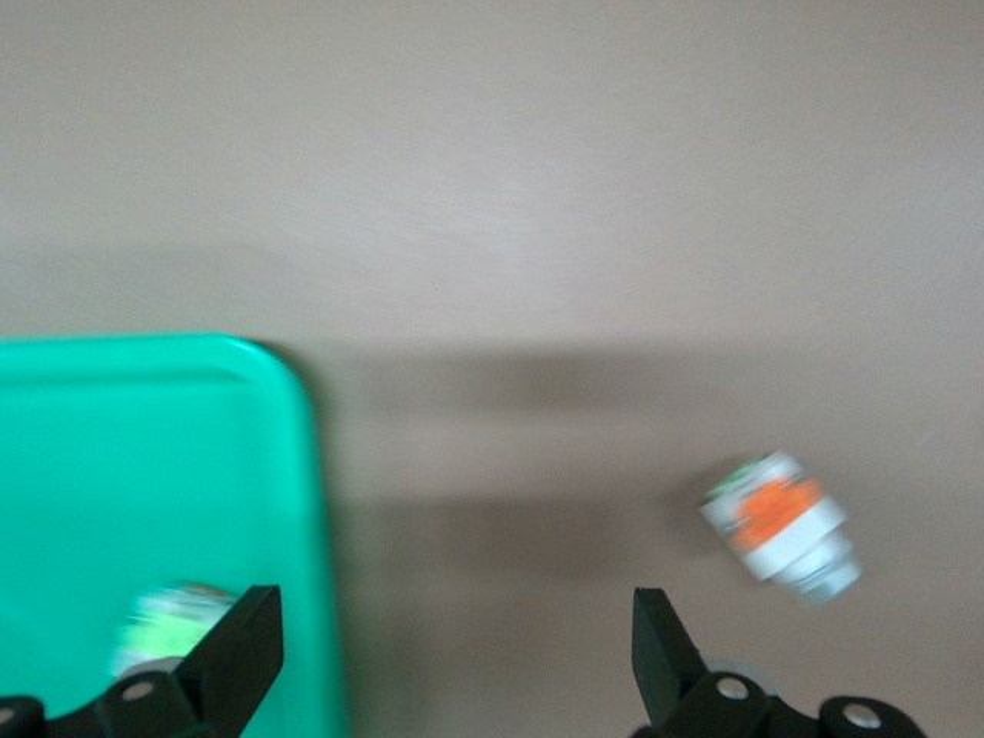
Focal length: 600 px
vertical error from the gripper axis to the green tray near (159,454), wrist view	up by 1.4 centimetres
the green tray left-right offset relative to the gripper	left by 15.1 centimetres
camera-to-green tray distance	28.3 centimetres
